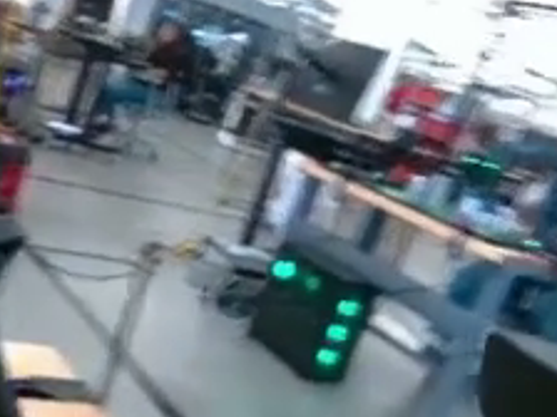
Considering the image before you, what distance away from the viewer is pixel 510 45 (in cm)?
448.1

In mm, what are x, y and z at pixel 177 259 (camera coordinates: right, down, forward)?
(-543, 270, 4312)

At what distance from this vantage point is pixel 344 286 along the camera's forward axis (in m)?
3.475

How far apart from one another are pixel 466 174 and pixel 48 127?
104.33 inches

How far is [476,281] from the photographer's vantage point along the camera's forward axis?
333.8cm

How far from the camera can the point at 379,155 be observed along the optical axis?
13.300ft

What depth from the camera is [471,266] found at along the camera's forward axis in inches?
131.86

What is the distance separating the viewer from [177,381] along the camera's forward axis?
301.5cm

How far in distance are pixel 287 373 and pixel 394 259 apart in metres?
0.862

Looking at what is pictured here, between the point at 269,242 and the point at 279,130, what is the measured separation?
0.602m

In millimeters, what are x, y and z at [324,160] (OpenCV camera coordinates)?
(203, -236, 4143)

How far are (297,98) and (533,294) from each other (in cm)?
158.2

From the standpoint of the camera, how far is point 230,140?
5.348m

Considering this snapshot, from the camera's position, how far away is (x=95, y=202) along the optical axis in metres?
4.656

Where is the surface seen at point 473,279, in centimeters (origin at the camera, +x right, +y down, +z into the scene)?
(72.6, 27.7, 334.5)

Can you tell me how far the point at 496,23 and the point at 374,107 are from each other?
81.0 centimetres

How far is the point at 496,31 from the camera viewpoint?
14.807 feet

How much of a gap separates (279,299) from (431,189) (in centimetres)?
80.6
